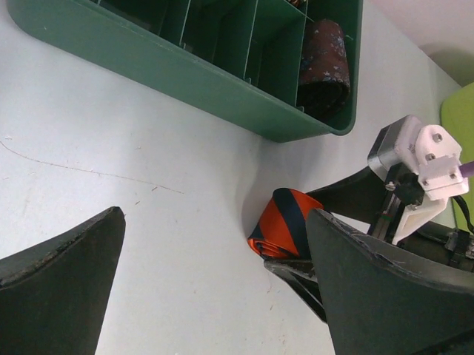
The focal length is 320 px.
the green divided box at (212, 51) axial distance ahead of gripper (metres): 0.23
